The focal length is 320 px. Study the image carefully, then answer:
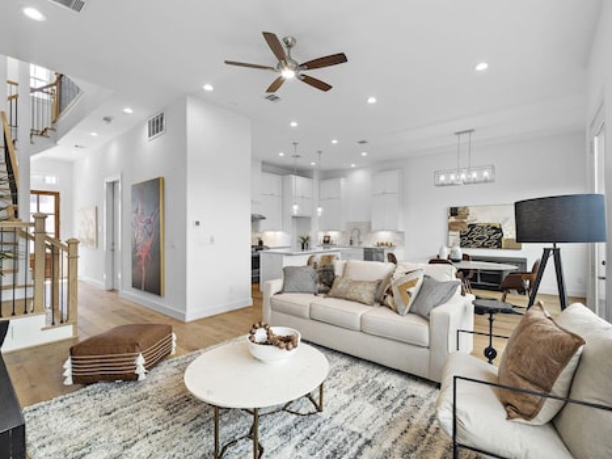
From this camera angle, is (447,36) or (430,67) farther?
(430,67)

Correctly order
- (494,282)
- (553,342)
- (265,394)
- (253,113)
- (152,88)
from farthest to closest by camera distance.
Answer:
(494,282) → (253,113) → (152,88) → (265,394) → (553,342)

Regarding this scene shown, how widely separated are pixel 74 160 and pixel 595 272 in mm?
10032

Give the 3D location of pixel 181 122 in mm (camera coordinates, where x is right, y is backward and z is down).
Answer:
(-1686, -4460, -1464)

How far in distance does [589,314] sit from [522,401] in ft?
2.19

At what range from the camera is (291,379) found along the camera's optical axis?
186cm

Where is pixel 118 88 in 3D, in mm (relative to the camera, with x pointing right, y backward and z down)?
(-2387, -4219, -1810)

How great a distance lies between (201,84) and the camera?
159 inches

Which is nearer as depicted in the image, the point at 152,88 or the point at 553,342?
the point at 553,342

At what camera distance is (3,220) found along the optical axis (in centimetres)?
396

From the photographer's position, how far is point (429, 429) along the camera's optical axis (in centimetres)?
199

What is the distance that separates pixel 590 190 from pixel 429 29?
2.36 meters

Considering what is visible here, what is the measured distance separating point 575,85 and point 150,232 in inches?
242

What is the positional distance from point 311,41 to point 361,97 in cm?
146

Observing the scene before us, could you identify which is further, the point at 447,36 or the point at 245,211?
the point at 245,211

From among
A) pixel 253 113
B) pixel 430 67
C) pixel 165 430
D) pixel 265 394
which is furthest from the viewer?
pixel 253 113

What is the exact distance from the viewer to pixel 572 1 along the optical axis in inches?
93.9

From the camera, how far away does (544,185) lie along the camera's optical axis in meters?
5.93

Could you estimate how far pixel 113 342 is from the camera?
103 inches

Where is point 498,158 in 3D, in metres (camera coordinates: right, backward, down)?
(4.02, -6.44, -1.49)

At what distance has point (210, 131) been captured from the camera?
4.63 meters

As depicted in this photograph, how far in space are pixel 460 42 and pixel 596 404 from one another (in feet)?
10.1

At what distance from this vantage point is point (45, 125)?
7.06m
